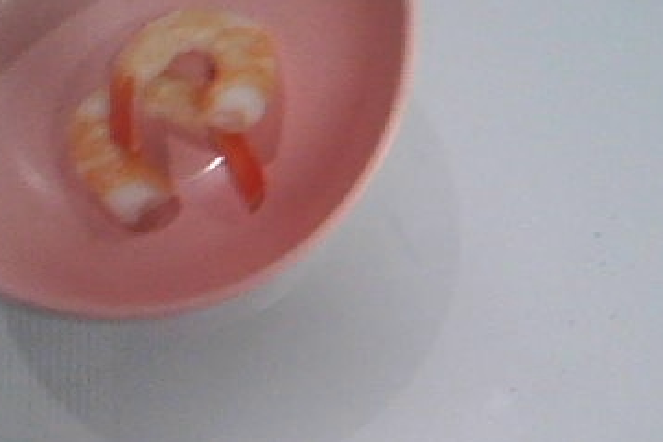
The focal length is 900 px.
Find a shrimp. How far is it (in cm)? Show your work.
Pixel: (131, 188)
Edges: (76, 111), (158, 224)
Apparent size = √((158 − 76)² + (224 − 111)²) = 140 px
Actual size ≈ 3.9 cm
Distance = focal length × actual size / apparent size = 900 × 3.9 / 140 = 25.1 cm
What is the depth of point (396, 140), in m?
0.280
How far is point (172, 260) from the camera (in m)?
0.252
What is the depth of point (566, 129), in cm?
28.6
